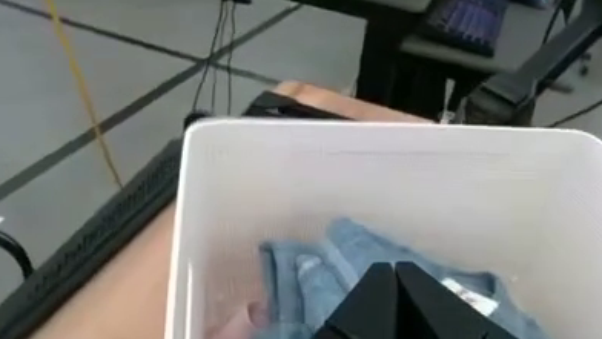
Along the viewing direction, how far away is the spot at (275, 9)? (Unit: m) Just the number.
3.97

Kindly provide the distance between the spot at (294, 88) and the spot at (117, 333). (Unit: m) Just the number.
0.58

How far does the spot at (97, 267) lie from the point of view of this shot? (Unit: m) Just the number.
0.55

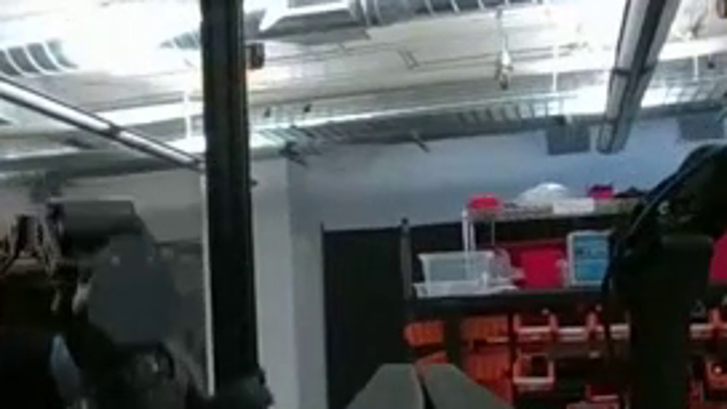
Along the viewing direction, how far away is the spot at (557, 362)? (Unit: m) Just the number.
2.52

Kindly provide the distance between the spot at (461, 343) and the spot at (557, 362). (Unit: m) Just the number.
0.53

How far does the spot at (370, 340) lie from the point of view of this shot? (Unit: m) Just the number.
5.16

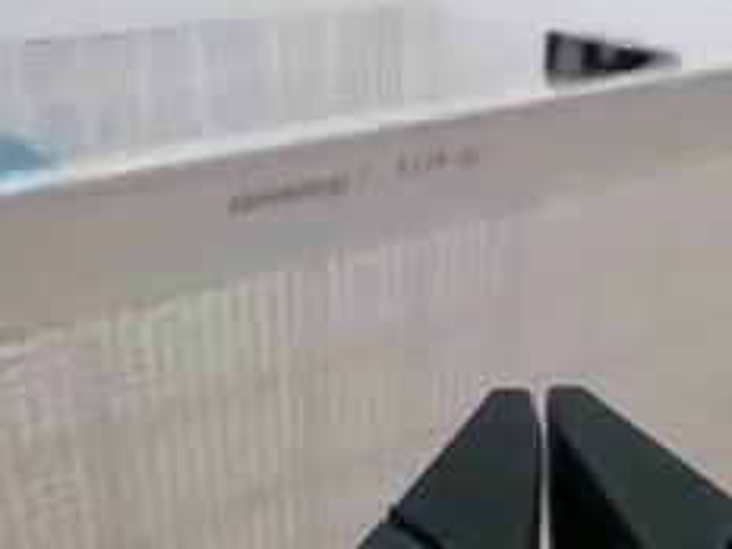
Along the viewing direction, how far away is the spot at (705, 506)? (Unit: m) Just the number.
0.07

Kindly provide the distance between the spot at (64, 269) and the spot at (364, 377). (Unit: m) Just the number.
0.07

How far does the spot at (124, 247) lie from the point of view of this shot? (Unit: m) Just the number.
0.18

